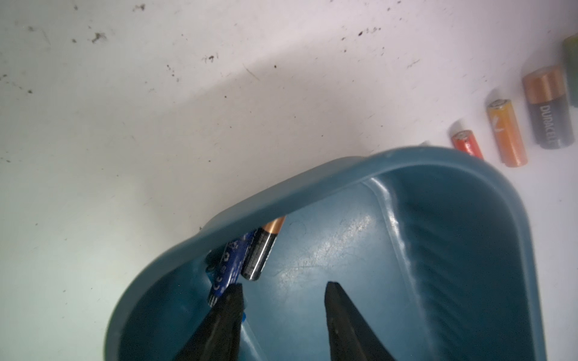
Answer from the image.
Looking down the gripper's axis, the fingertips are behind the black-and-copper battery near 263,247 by 29 mm.
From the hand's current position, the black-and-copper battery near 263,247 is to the left.
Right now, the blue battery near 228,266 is 43 mm from the gripper tips.
